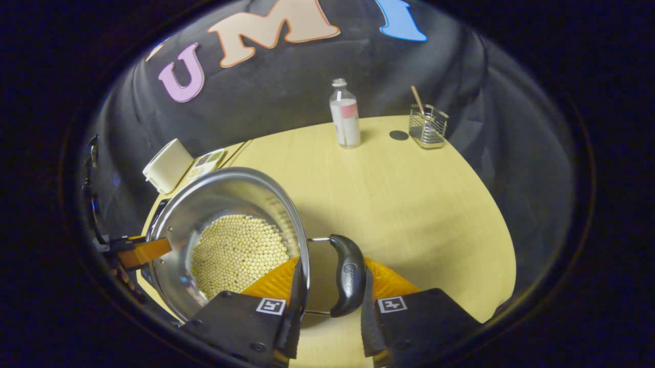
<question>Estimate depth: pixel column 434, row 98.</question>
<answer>The camera is 0.390 metres from pixel column 434, row 98.</answer>
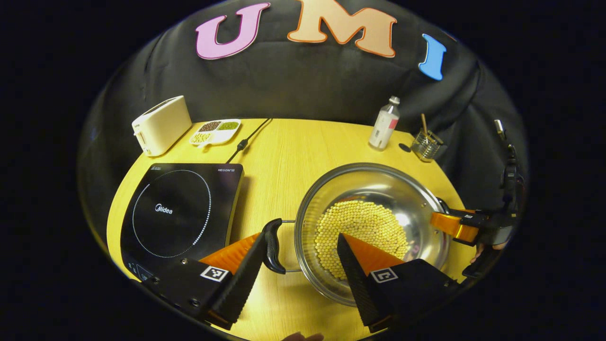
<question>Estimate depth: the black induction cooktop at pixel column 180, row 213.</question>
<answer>The camera is 0.169 metres from the black induction cooktop at pixel column 180, row 213.</answer>
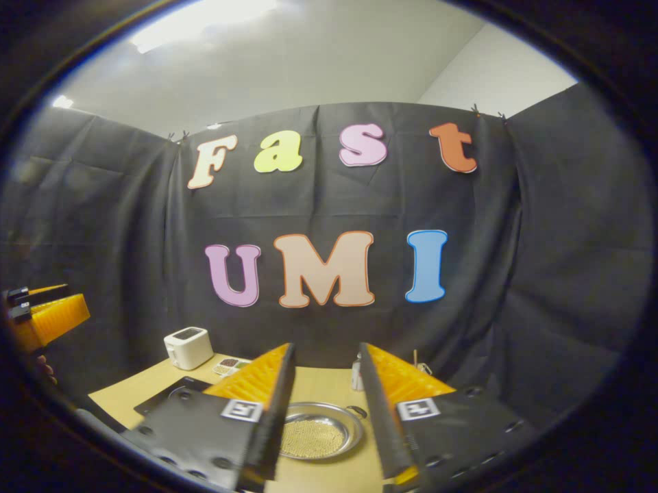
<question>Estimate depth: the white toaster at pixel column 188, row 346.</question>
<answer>The camera is 0.666 metres from the white toaster at pixel column 188, row 346.</answer>
